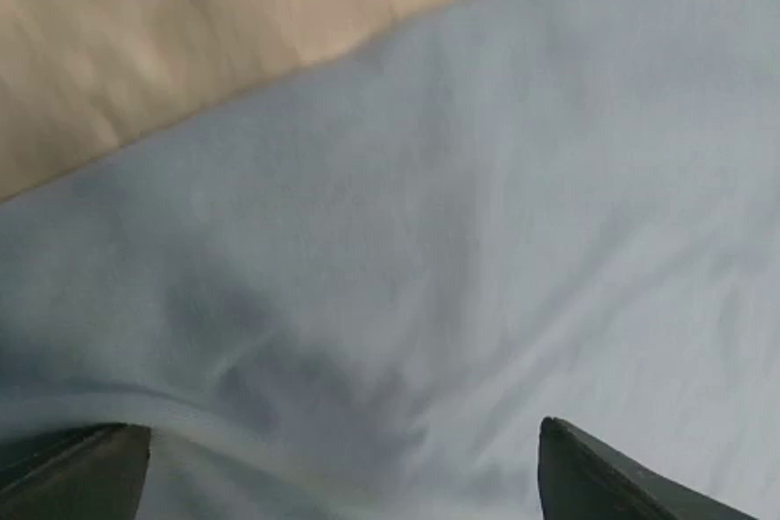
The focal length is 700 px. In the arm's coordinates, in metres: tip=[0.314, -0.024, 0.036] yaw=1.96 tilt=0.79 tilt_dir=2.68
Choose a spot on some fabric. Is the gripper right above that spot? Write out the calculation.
Fabric: at (616, 197)
Spot straight below the gripper: (270, 383)
Error right in the picture ≈ 0.128 m
Error up in the picture ≈ 0.033 m
Picture right, in the arm's axes = (cos(yaw), sin(yaw)) = (cos(1.96), sin(1.96)) = (-0.379, 0.925)
Picture up, in the arm's axes = (-sin(yaw), cos(yaw)) = (-0.925, -0.379)
Move = error right × picture right + error up × picture up = 0.128 × (-0.379, 0.925) + 0.033 × (-0.925, -0.379) = (-0.079, 0.106) m
Target = tip + move = (0.314, -0.024) + (-0.079, 0.106) = (0.235, 0.082) m
Distance to move = √((-0.079)² + 0.106²) = 0.132 m
Lined up (within 0.02 m)? 0.132 ≥ 0.02, so no
